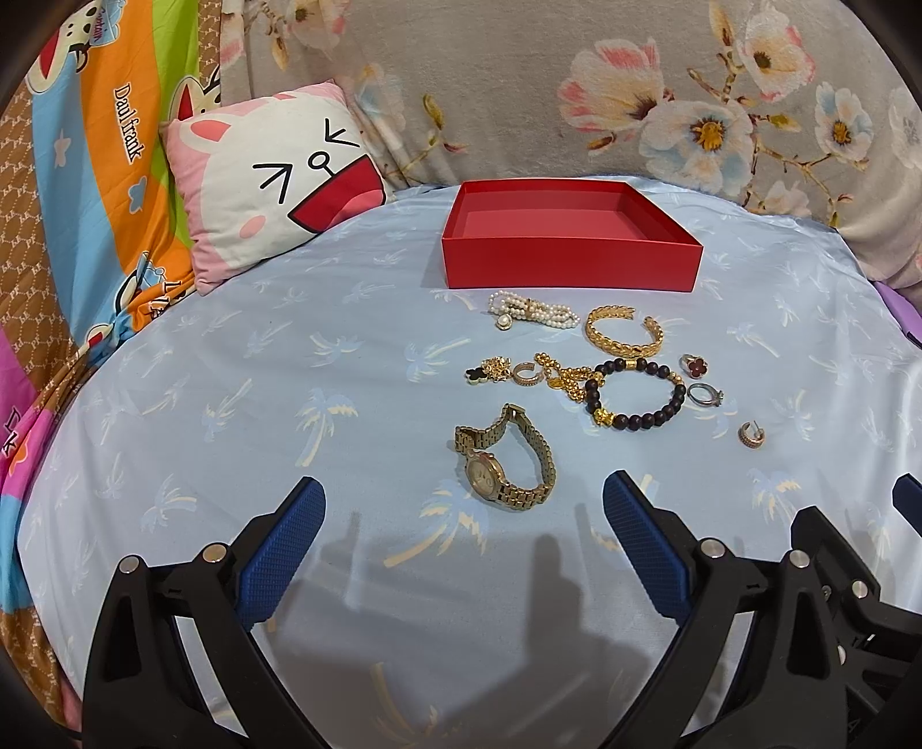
Q1. If the image were rotated 180 degrees, which side would the cartoon-face pillow at <267, 173> be on, left or right?
1) right
2) left
A1. 1

Q2. If the cartoon-face pillow at <267, 173> were pushed to the left in the image, would it end up nearer the photo's centre?
1) yes
2) no
A2. 2

